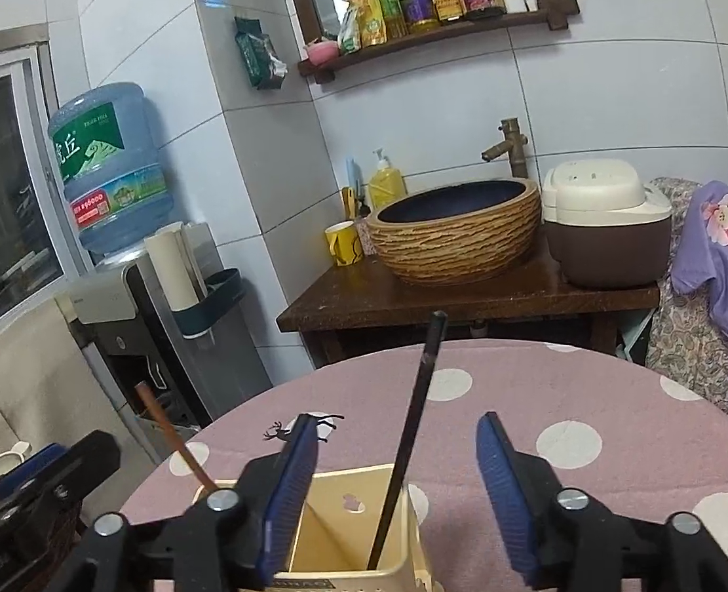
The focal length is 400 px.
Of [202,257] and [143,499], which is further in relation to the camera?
[202,257]

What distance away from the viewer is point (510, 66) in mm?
876

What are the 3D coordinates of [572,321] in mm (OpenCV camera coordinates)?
(391, 44, 687)

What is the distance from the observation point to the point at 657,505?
24.9 centimetres

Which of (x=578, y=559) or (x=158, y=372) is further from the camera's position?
(x=158, y=372)

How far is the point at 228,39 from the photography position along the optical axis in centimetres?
79.0

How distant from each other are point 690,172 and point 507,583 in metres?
1.098

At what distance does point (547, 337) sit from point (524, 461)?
703mm

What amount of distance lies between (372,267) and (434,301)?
1.000ft

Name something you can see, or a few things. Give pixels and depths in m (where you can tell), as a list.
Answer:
- round table [626,421]: 0.350 m
- brown chopstick [177,441]
- rice cooker [606,231]: 0.531 m
- black chopstick [406,454]
- basin [455,238]: 0.707 m

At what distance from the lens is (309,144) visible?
109.2cm

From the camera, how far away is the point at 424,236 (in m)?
0.725

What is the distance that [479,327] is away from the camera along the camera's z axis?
0.756 m

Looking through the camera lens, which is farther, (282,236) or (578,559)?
(282,236)

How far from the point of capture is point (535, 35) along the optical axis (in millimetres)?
807

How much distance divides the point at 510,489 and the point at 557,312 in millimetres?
638

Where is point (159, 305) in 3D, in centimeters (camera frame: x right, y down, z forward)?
(-44.5, 1.4, 79.7)

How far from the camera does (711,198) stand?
51.5 cm
